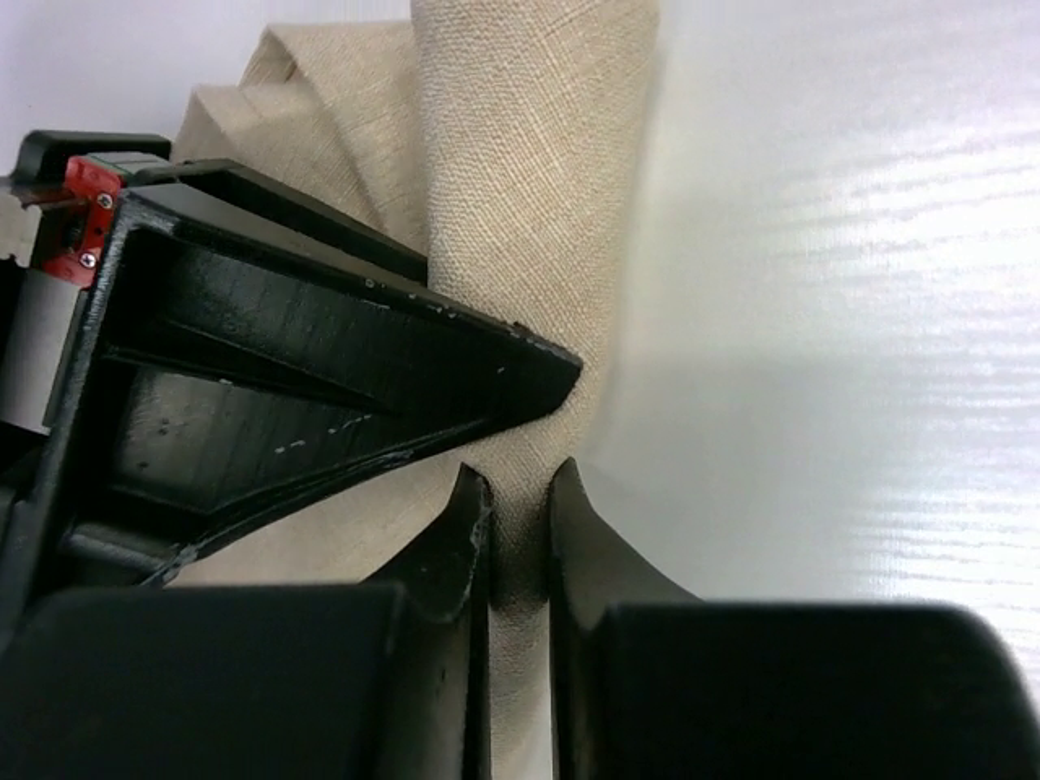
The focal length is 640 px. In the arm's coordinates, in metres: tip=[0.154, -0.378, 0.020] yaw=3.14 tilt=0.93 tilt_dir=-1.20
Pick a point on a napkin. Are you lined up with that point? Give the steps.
Napkin: at (528, 179)
Going straight down, the gripper lands at: (543, 465)
Offset right in the picture ≈ 0.012 m, ignoring height (the point only appears left of the landing spot because of the viewpoint)
Offset up in the picture ≈ 0.062 m
Picture right, in the arm's axes = (cos(yaw), sin(yaw)) = (cos(3.14), sin(3.14)) = (-1.000, 0.002)
Picture up, in the arm's axes = (-sin(yaw), cos(yaw)) = (-0.002, -1.000)
Move = offset right × picture right + offset up × picture up = 0.012 × (-1.000, 0.002) + 0.062 × (-0.002, -1.000) = (-0.012, -0.062) m
Target = tip + move = (0.154, -0.378) + (-0.012, -0.062) = (0.142, -0.440) m
Length of the move = √((-0.012)² + (-0.062)²) = 0.063 m
Lined up (within 0.02 m)? 0.063 ≥ 0.02, so no
